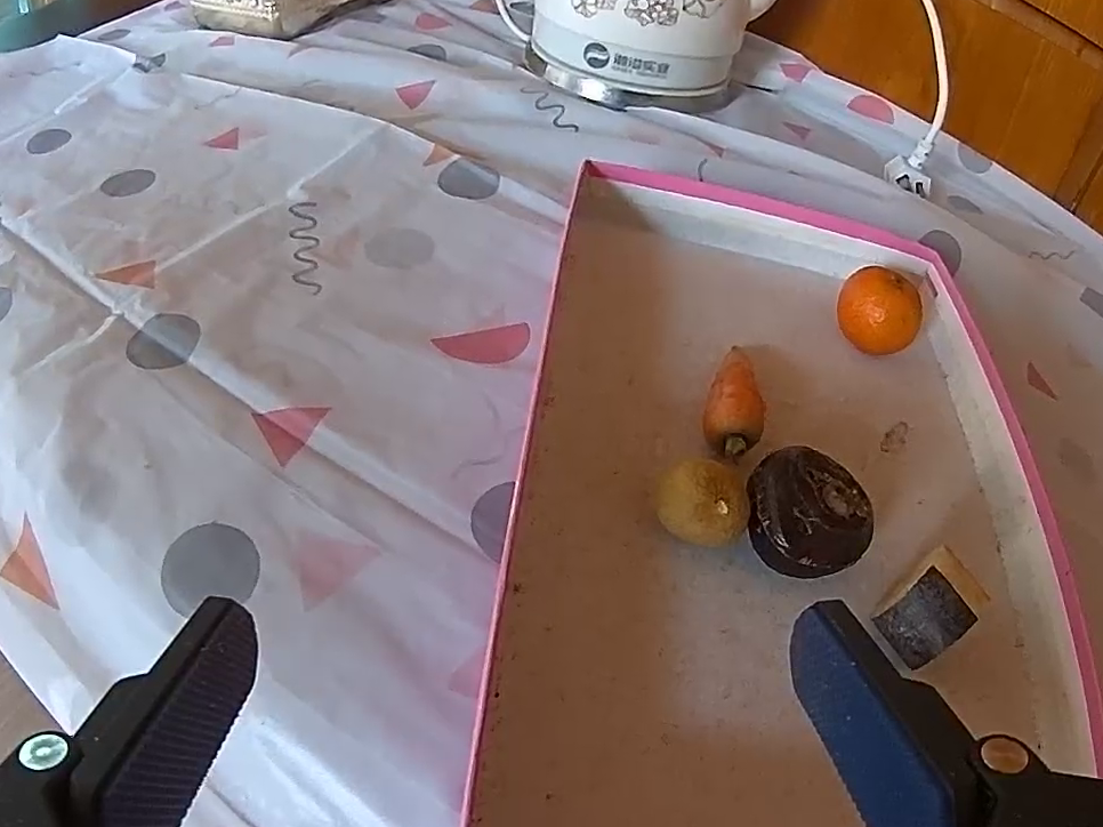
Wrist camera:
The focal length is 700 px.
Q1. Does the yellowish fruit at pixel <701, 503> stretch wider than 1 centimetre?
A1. yes

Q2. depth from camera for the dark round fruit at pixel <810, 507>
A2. Relative to the camera, the dark round fruit at pixel <810, 507> sits at a depth of 19.7 centimetres.

